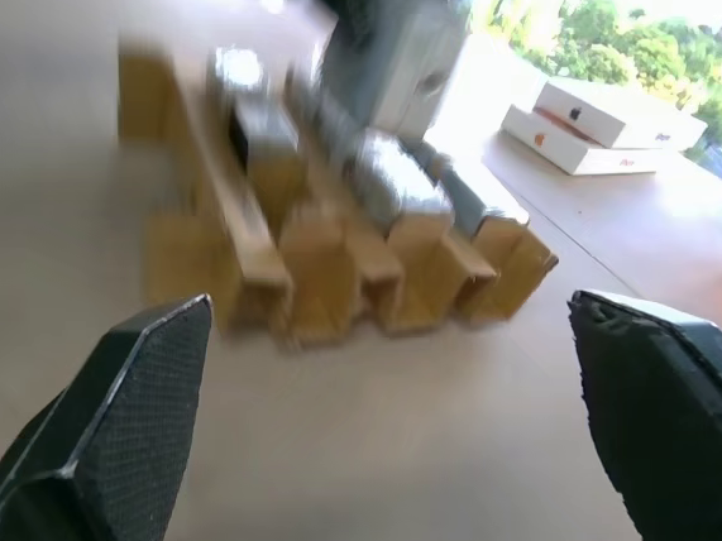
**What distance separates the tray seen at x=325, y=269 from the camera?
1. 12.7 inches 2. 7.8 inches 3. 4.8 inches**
2

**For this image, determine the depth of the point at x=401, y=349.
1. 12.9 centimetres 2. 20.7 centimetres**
2

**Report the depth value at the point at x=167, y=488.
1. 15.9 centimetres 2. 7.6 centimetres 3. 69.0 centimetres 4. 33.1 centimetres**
2

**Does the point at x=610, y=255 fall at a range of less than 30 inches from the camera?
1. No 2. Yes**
2

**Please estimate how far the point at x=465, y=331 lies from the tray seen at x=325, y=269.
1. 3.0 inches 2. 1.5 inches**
1

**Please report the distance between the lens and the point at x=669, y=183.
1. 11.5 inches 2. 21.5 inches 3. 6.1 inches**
2

